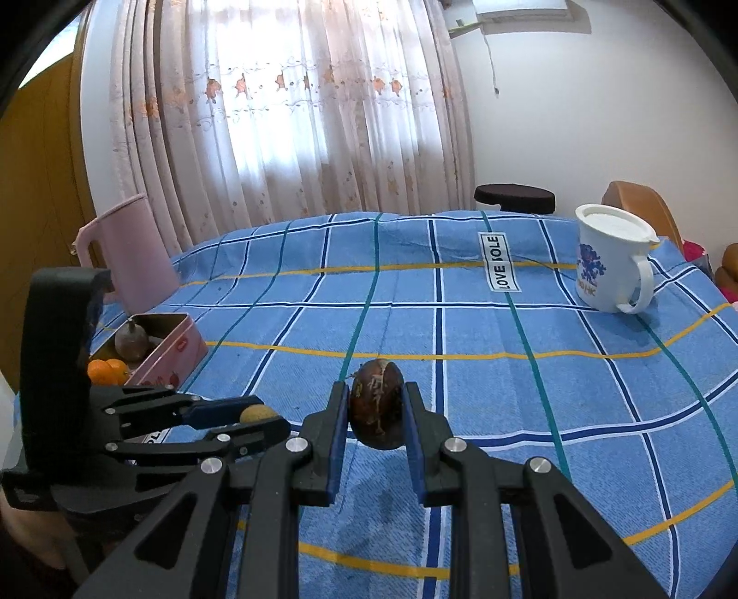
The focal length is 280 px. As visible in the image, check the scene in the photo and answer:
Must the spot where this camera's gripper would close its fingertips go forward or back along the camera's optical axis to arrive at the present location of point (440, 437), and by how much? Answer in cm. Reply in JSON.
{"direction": "back", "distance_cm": 4.7}

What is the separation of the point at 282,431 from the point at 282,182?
1287 mm

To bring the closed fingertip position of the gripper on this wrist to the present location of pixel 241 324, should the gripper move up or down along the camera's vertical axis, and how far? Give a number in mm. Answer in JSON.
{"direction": "up", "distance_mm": 28}

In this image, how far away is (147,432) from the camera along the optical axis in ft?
0.400

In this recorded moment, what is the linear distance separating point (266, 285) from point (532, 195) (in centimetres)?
188.0

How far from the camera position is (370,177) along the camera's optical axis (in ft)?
4.700

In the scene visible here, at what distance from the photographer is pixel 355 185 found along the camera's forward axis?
135.0 cm

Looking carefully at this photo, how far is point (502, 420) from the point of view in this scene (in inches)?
6.25

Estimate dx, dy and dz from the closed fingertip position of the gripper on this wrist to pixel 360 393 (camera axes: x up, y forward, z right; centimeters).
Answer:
(0.6, -1.7, -0.6)

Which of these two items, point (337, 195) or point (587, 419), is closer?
point (587, 419)

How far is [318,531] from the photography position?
4.68 inches

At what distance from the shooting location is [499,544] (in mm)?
40

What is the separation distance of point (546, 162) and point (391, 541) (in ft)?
8.217

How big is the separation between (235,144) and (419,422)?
1270mm

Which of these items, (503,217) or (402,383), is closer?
(402,383)

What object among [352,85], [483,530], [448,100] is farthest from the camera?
[448,100]

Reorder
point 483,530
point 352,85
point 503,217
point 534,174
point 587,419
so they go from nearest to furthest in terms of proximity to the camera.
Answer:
point 483,530, point 587,419, point 503,217, point 352,85, point 534,174

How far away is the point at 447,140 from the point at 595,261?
2056 millimetres

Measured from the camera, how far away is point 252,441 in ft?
0.430

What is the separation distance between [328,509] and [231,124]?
4.262 ft

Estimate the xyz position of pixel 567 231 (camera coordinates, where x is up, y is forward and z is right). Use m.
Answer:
(0.115, 0.302, 0.263)

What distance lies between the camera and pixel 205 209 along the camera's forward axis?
933 millimetres

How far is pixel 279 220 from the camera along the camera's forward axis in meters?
1.251

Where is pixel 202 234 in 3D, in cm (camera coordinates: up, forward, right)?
(33.8, 97.0, -69.1)

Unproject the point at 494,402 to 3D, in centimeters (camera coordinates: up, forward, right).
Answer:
(-5.7, 17.3, 8.3)

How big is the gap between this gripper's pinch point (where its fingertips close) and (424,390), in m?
0.076

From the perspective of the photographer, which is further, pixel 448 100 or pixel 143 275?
pixel 448 100
